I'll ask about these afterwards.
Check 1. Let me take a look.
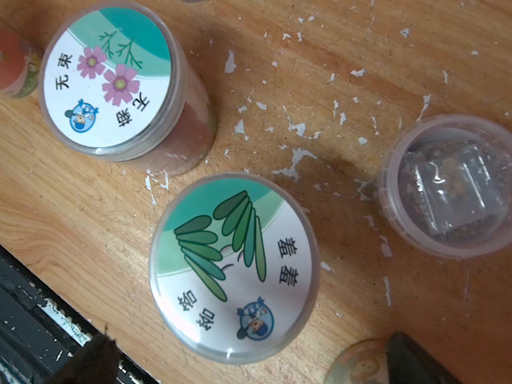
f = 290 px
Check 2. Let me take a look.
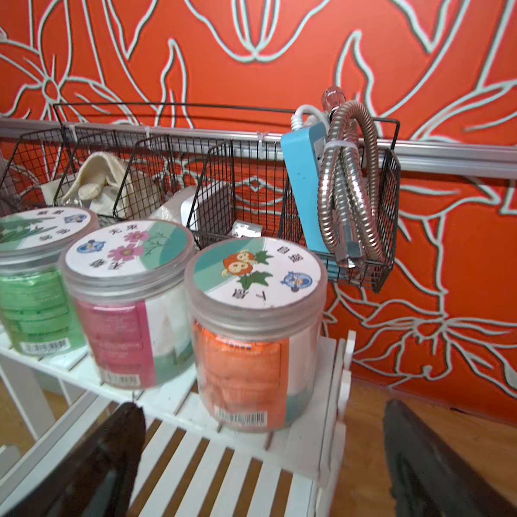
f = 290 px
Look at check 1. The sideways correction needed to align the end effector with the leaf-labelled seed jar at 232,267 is 0.9 centimeters left.
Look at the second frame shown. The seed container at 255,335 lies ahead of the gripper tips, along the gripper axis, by 4.8 centimeters.
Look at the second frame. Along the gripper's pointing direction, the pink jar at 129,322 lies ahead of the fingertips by 7.6 centimeters.
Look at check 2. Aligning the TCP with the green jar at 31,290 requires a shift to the left.
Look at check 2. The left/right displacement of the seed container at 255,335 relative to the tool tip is 0.4 centimeters left.
